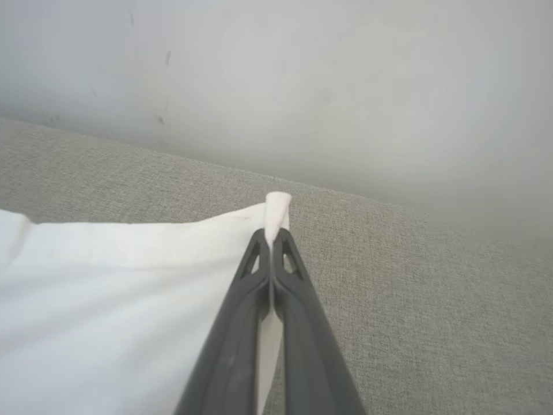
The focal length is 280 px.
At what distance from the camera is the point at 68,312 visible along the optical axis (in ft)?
0.487

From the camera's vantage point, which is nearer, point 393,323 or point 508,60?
point 393,323

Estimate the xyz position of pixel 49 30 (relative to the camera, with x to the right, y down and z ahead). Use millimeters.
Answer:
(-262, -204, 316)

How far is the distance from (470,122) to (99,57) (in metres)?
0.423

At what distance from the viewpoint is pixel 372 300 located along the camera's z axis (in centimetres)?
18.2

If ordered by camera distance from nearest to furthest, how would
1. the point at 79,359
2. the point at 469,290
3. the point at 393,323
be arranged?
the point at 79,359, the point at 393,323, the point at 469,290

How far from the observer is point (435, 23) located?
0.753ft

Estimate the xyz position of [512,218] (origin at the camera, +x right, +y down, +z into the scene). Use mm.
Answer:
(320, 14, 372)

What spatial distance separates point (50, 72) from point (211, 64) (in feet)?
0.770

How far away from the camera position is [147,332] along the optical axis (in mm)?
145

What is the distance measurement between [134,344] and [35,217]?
118 millimetres

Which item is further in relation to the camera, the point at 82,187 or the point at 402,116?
the point at 402,116

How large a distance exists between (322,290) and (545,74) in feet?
0.900

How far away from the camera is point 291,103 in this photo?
320 millimetres

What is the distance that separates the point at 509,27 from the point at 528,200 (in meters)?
0.226

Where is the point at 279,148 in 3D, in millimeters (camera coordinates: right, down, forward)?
(4, -78, 377)

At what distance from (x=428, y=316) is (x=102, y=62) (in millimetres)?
422

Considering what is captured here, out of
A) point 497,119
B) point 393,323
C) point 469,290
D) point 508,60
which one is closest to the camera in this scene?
point 393,323

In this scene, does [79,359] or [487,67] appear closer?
[79,359]

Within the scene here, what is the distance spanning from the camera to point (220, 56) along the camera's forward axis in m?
0.297

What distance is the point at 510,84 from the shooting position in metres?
0.250

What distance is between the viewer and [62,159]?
230 millimetres

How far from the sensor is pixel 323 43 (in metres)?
0.264
